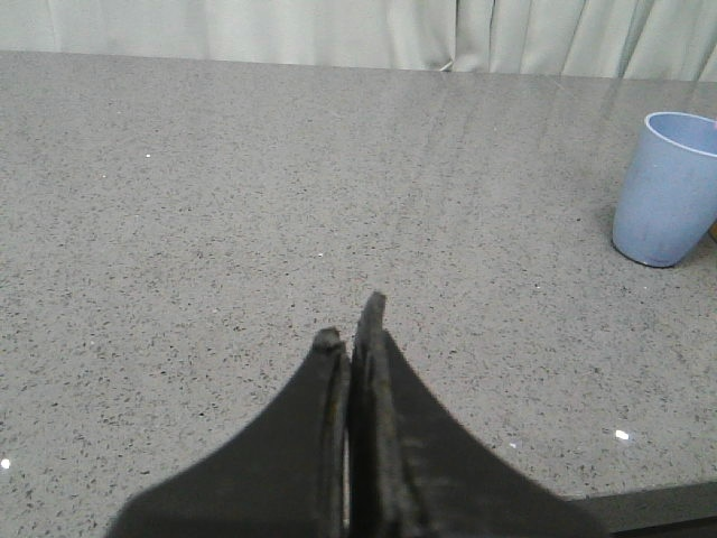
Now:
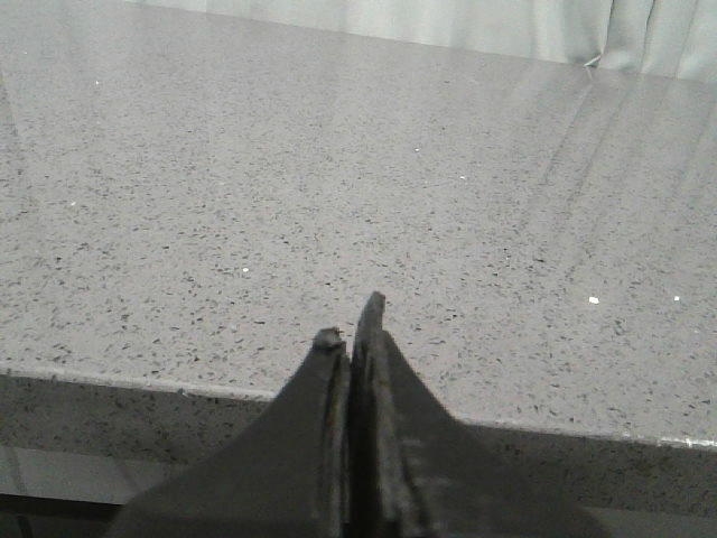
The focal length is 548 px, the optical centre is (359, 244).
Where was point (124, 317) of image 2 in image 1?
[28, 490]
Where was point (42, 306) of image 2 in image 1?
out of view
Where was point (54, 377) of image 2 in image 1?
out of view
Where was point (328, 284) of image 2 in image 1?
[201, 411]
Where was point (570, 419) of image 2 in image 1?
hidden
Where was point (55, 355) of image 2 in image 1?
out of view
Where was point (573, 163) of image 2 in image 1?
[416, 213]
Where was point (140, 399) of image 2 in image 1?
out of view
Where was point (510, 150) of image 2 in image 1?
[363, 207]
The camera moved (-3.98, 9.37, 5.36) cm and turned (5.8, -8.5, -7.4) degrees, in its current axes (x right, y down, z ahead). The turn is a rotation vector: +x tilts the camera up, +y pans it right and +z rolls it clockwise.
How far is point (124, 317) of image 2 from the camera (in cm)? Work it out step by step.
Same point in image 1: (28, 490)
Lens distortion: small
With the camera's turn undone = (28, 490) rotated by (-5.8, 8.5, 7.4) degrees = (88, 498)
Disparity in y = 498 - 317 = 181 px
Pixels from centre = 498 - 244 = 254 px
Depth = (focal length * move down - pixels from centre * move ahead) / disparity = (548 * 9.37 - 254 * 5.36) / 181 = (5134.76 - 1361.44) / 181 = 3773.32 / 181 = 20.8 cm
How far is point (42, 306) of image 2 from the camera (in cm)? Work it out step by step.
Same point in image 1: out of view, so can't triangulate
Depth by eye ≈ 20.9 cm
